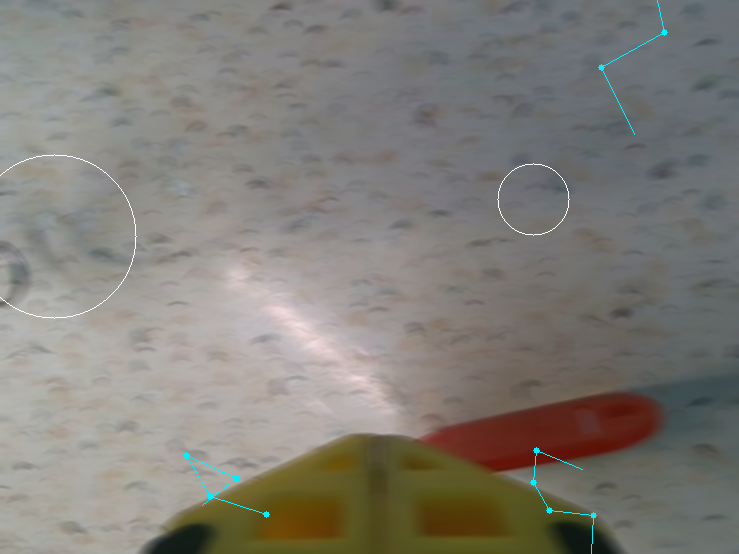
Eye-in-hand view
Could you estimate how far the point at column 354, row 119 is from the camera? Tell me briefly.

Maybe 11.5 cm.

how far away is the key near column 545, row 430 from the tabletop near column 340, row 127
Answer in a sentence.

I'd say 7.3 cm.

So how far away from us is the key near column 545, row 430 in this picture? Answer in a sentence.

I'd estimate 10.6 cm.

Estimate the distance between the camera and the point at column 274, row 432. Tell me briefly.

Roughly 13.1 cm from the viewpoint.

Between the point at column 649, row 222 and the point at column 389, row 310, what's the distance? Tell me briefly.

Best guess: 5.4 cm.

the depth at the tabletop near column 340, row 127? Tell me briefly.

11.6 cm, roughly.

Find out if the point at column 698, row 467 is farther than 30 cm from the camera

no

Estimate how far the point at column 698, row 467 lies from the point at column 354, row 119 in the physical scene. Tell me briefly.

Approximately 9.6 cm.

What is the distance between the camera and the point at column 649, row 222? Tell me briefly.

10.2 cm, roughly.

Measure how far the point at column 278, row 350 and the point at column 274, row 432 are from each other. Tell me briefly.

Around 2.0 cm.

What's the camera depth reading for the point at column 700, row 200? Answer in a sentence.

The camera is 9.9 cm from the point at column 700, row 200.

